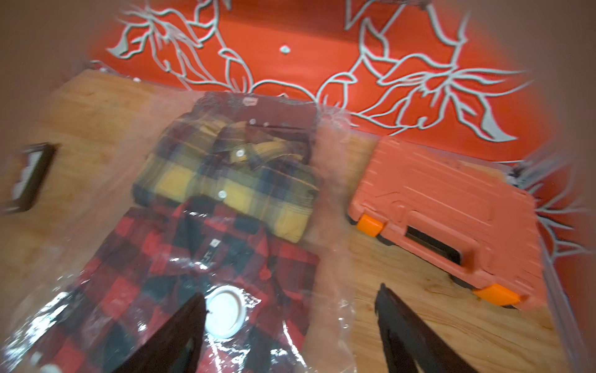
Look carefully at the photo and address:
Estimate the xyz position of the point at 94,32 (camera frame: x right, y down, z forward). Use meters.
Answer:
(-0.531, -0.376, 0.558)

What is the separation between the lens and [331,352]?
276 mm

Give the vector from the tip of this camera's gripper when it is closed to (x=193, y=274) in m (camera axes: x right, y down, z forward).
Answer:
(-0.127, 0.060, 0.174)

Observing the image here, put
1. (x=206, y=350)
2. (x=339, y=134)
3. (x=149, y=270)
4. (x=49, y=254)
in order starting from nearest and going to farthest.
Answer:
(x=206, y=350) → (x=149, y=270) → (x=49, y=254) → (x=339, y=134)

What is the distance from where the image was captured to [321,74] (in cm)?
46.7

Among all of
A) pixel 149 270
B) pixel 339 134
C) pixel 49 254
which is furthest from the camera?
pixel 339 134

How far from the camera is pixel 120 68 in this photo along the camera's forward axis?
62.6cm

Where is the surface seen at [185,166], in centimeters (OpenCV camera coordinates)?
(-17.2, -2.4, 33.8)

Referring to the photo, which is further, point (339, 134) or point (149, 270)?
point (339, 134)

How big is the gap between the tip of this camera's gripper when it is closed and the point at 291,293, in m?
0.203

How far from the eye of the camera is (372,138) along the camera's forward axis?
0.502 m

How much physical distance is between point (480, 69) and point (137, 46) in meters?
0.785

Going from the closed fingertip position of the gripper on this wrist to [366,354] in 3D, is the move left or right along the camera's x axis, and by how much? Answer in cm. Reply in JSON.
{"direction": "right", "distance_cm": 9.8}

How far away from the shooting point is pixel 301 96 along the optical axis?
517 millimetres

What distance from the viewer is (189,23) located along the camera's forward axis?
470 millimetres

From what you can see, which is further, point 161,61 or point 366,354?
point 161,61

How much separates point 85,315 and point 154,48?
22.44 inches

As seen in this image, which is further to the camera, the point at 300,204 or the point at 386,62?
the point at 386,62

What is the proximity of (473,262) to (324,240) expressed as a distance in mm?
214

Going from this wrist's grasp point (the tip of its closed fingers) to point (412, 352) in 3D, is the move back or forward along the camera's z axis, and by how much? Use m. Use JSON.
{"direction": "back", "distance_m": 0.026}

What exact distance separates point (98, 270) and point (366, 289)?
378 mm

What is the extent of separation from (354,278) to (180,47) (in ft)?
2.038

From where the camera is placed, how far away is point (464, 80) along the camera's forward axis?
391 mm

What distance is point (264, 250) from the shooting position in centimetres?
28.8

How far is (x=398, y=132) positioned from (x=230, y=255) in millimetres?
458

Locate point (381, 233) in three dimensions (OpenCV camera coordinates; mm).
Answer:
(144, 77, 336)

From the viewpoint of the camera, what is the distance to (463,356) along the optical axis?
11.01 inches
